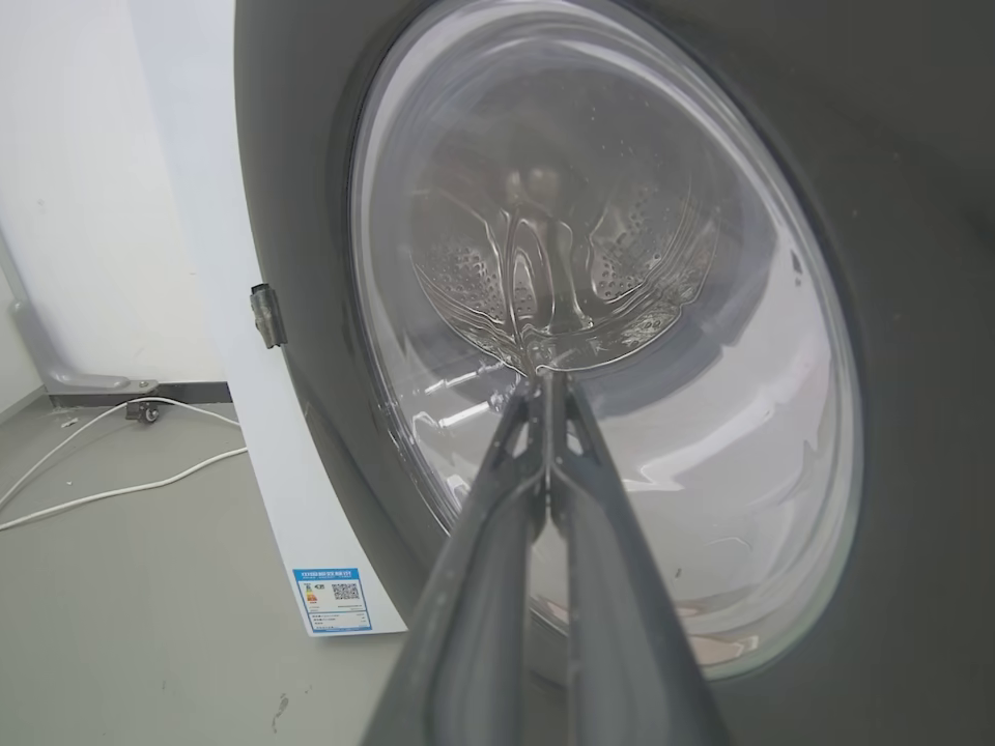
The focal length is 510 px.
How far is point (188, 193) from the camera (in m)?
0.360
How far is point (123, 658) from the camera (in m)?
0.602
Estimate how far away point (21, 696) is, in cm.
55.0
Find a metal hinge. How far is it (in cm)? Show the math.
Location: (268, 322)
Edge pixels: (259, 285), (274, 347)
Apparent size = sqrt((274 - 259)**2 + (347 - 285)**2) = 64 px
Actual size ~ 4.7 cm
Distance from the camera = focal length * actual size / apparent size = 510 * 4.7 / 64 = 37.5 cm
